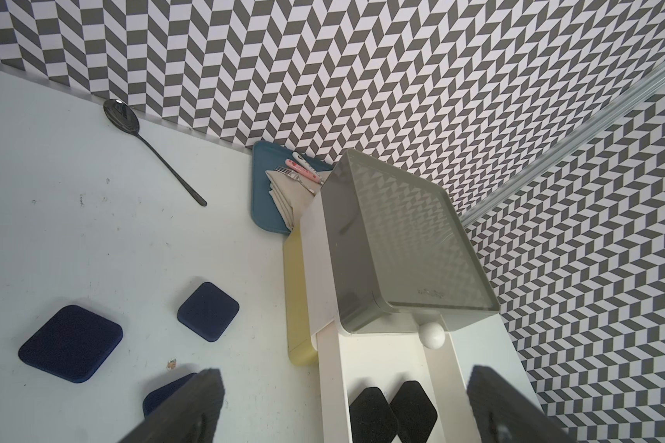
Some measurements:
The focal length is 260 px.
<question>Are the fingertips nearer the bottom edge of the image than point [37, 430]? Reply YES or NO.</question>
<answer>NO</answer>
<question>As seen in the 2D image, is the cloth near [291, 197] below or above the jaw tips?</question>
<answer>above</answer>
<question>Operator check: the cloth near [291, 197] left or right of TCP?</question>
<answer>left</answer>
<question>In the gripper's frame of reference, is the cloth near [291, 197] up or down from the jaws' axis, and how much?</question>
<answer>down by 8.9 cm</answer>
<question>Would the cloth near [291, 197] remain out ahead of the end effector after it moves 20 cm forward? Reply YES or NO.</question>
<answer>YES</answer>
